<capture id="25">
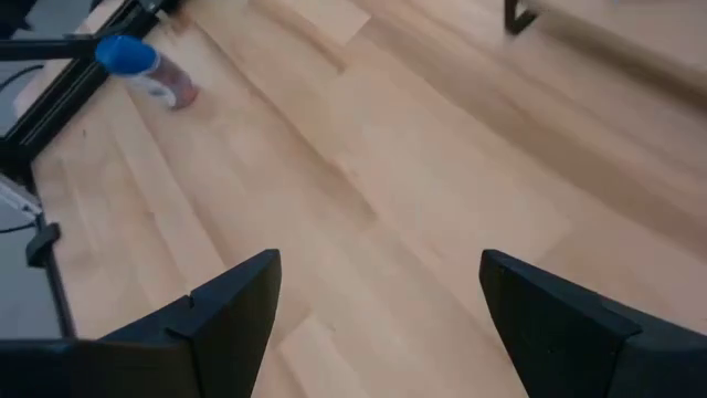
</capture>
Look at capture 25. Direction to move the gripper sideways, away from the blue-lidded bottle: right.
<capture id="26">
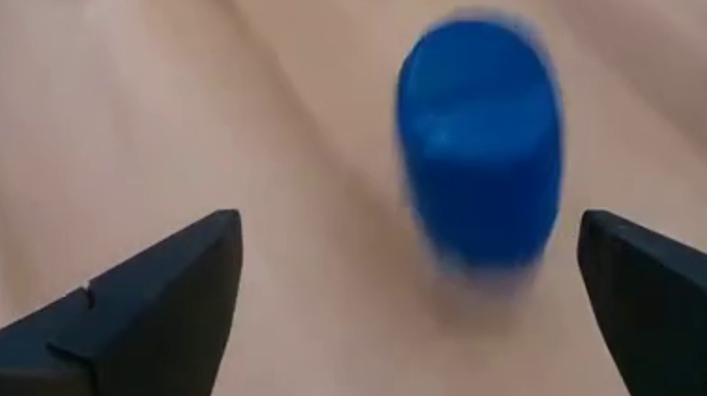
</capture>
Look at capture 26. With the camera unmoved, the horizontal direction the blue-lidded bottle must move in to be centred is left.
